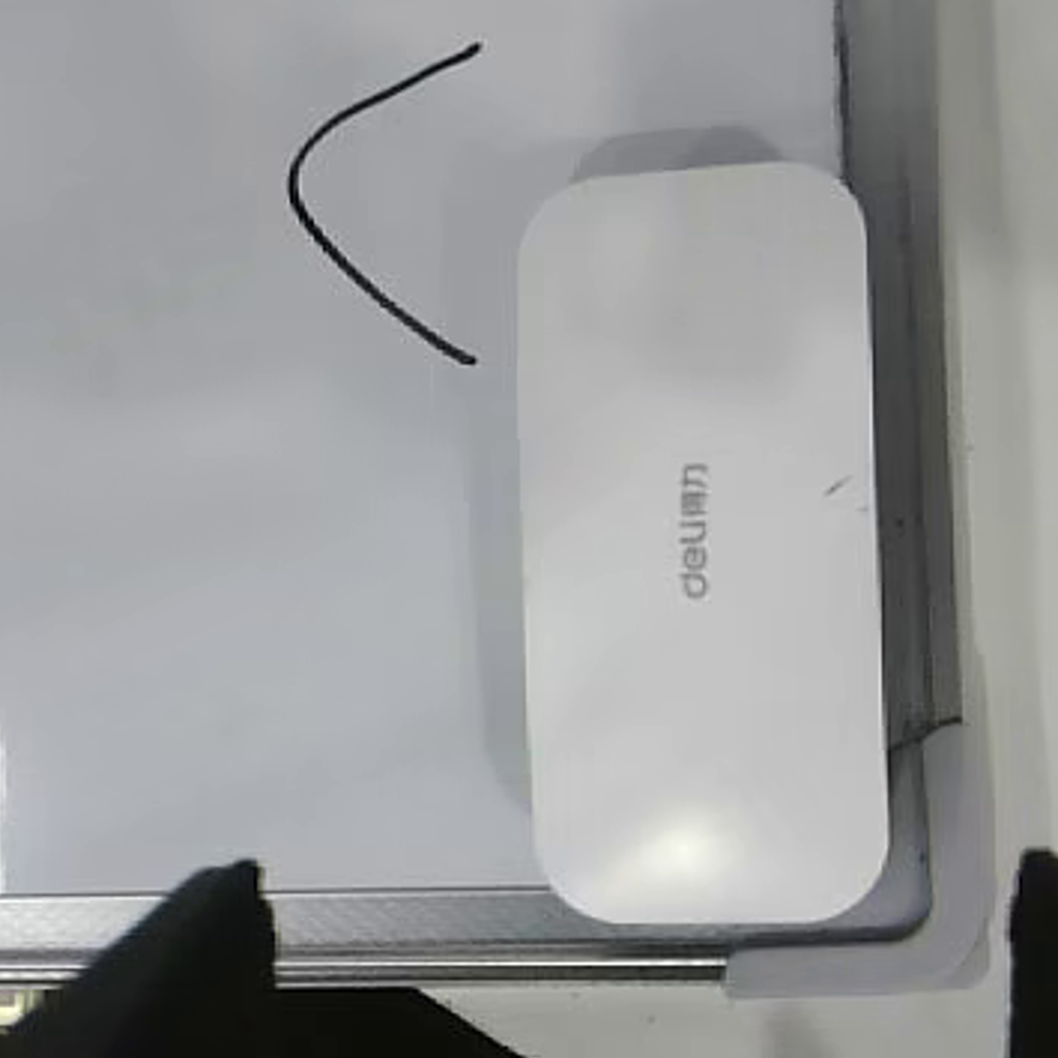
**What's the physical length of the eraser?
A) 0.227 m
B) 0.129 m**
B

